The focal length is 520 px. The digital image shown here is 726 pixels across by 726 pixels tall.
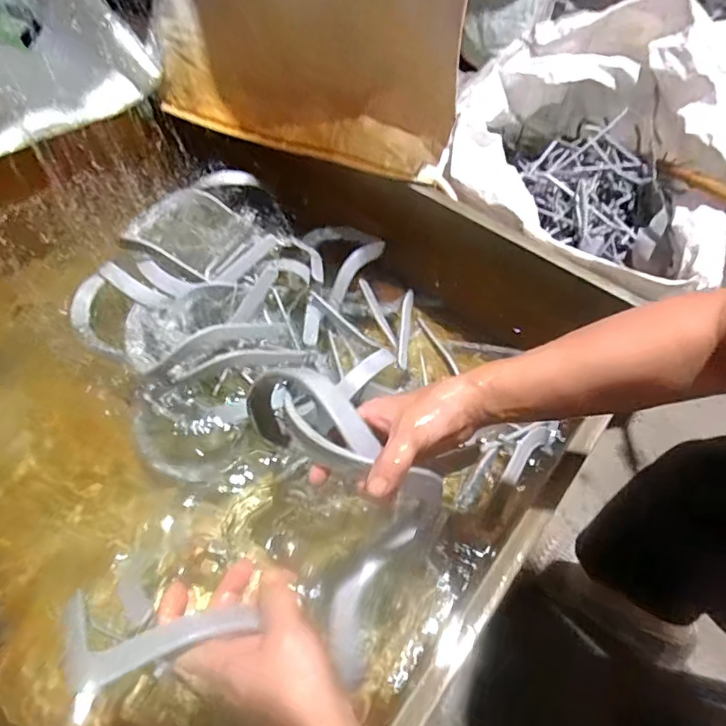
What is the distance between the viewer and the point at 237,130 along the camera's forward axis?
891 mm

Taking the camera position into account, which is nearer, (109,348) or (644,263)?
(109,348)

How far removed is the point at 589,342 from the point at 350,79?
0.630 meters

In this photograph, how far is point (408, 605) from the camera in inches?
21.26

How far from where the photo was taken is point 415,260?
0.851m

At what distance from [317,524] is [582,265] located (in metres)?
0.476

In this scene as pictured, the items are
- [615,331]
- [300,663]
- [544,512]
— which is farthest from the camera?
[544,512]

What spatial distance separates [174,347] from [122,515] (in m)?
0.230

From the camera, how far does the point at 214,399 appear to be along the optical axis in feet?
2.224

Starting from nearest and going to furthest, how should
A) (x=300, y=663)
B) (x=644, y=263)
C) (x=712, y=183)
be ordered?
(x=300, y=663)
(x=712, y=183)
(x=644, y=263)

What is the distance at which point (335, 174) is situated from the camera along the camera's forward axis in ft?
2.682

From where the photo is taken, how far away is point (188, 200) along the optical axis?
33.95 inches

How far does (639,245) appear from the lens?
0.795 m

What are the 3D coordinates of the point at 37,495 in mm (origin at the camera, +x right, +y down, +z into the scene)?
(-431, 176, 692)

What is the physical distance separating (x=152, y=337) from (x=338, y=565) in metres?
0.397

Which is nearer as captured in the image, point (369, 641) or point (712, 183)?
point (369, 641)

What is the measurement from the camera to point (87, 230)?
81.0 cm

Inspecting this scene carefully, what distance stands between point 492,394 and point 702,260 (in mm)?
475

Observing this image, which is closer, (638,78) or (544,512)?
(544,512)

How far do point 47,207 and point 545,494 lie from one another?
83.5cm

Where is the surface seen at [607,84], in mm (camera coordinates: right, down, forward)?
(398, -453, 850)

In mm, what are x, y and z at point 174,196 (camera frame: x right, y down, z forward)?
(-311, -275, 863)

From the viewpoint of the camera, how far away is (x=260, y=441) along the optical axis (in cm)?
66.4
